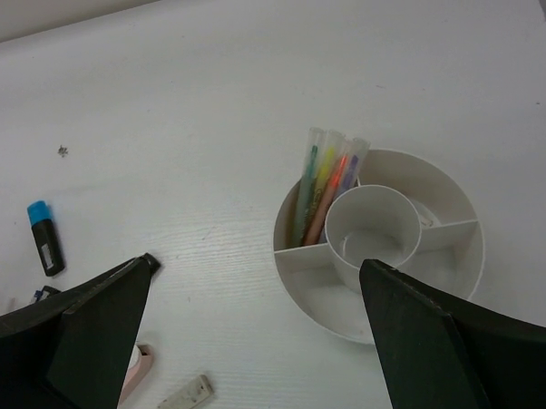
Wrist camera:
can you tell me if the yellow highlighter at (335, 150) is down or up from the small cup at (371, 222) in the picture?
(A) up
(B) down

A

Holding the yellow highlighter at (335, 150) in place, does the gripper have to shift left to align with it horizontally?
(A) No
(B) Yes

A

From the gripper, is the small cup at (371, 222) toward the right or left edge of the image?
(A) right
(B) left

A

